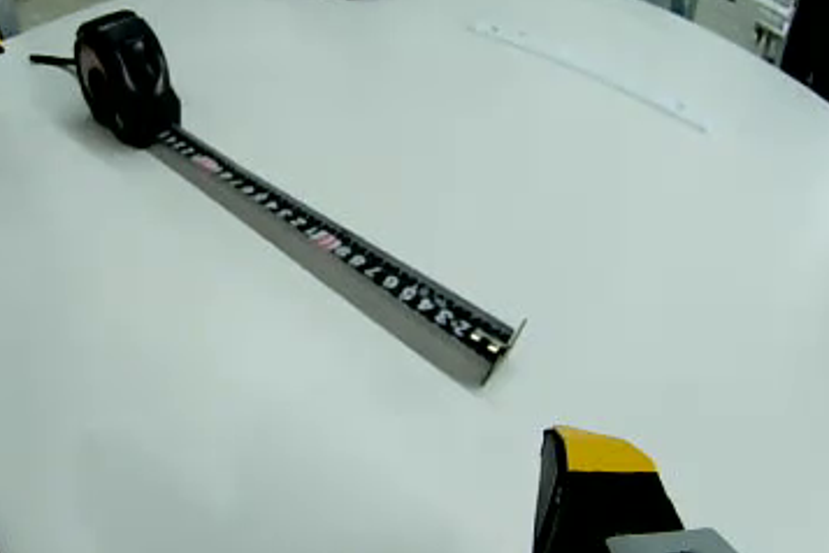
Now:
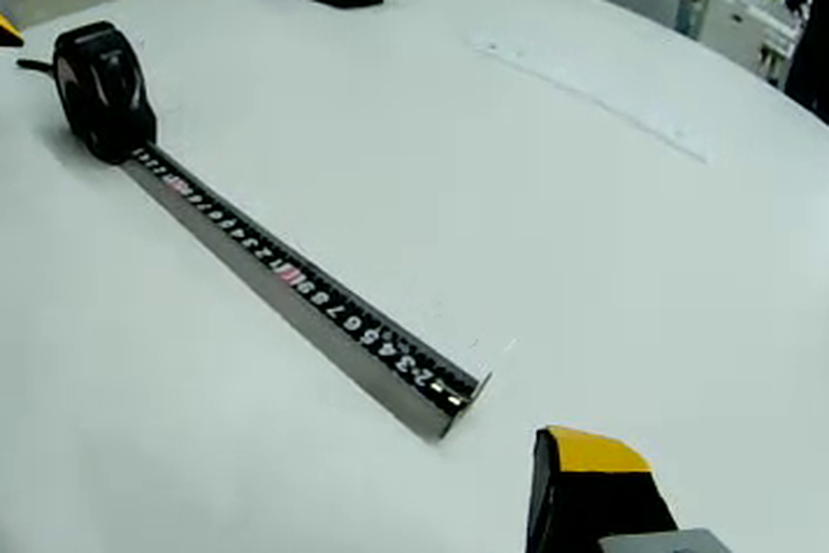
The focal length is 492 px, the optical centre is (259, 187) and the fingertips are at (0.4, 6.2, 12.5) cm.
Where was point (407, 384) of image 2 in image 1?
[447, 334]
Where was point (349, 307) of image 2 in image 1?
[386, 268]
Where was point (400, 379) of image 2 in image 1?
[440, 330]
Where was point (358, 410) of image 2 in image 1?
[394, 365]
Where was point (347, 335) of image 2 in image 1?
[386, 293]
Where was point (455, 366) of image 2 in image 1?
[491, 316]
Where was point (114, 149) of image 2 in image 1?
[140, 134]
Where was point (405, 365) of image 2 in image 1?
[443, 318]
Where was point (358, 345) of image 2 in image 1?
[398, 301]
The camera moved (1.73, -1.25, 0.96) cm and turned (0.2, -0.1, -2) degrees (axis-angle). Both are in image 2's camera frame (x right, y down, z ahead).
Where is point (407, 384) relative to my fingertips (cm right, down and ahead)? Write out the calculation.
In image 1: (447, 334)
Lens distortion: large, but it has little effect on this depth
Without the rotation = (447, 334) rotated by (-0.2, 0.1, 2) degrees = (443, 342)
Parallax in y = 342 − 384 = -42 px
Pixels from centre = 342 − 187 = 155 px
Depth = (focal length × move down − pixels from centre × move ahead) ÷ parallax = (492 × (-1.25) − 155 × 0.96) ÷ (-42) = (-615 − 148.8) ÷ (-42) = -763.8 ÷ (-42) = 18.2 cm
Right of the camera ≈ 6.0 cm
Down from the camera ≈ 8.0 cm
Offset = (right, down, depth) − fingertips = (6.0, 8.0, 18.2) − (0.4, 6.2, 12.5) = (5.6, 1.8, 5.7) cm
Would the fingertips close on that exact spot? no
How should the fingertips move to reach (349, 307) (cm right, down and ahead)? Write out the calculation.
In image 1: (386, 268)
Lens distortion: small
Without the rotation = (386, 268) rotated by (-0.2, 0.1, 2) degrees = (384, 274)
Parallax in x = 384 − 349 = 35 px
Pixels from centre = 384 − 259 = 125 px
Depth = (focal length × move right − pixels from centre × move ahead) ÷ parallax = (492 × 1.73 − 125 × 0.96) ÷ 35 = (851.16 − 120) ÷ 35 = 731.16 ÷ 35 = 20.9 cm
Right of the camera ≈ 3.9 cm
Down from the camera ≈ 5.3 cm
Offset = (right, down, depth) − fingertips = (3.9, 5.3, 20.9) − (0.4, 6.2, 12.5) = (3.5, -0.9, 8.4) cm
Would the fingertips close on that exact spot? no
